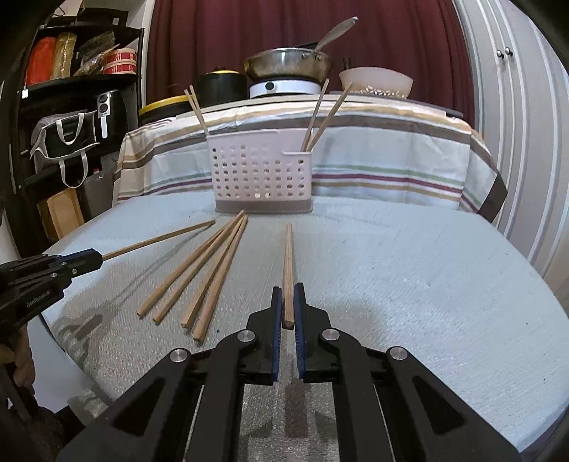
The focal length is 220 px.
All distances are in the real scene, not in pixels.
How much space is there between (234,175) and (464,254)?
0.396 metres

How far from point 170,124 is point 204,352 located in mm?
771

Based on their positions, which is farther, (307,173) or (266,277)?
(307,173)

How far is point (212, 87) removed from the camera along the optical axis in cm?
63.4

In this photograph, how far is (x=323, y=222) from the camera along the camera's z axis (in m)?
0.339

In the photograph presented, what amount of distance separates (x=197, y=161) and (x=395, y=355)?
68.4 centimetres

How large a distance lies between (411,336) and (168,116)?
0.997 meters

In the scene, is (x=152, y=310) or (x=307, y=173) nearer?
(x=152, y=310)

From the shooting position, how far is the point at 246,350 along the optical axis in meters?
0.072

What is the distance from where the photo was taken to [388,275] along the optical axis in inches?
8.53

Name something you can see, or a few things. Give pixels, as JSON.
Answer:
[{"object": "square stick", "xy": [288, 255]}]

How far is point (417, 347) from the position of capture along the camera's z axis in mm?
135

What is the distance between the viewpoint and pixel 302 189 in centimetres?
36.6

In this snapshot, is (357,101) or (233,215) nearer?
(233,215)

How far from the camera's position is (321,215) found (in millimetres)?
365

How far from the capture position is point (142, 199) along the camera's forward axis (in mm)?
544

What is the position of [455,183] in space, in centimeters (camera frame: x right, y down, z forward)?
(41.6, -13.9, 40.6)

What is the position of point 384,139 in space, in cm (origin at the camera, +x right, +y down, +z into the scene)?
(23.4, -23.9, 44.6)
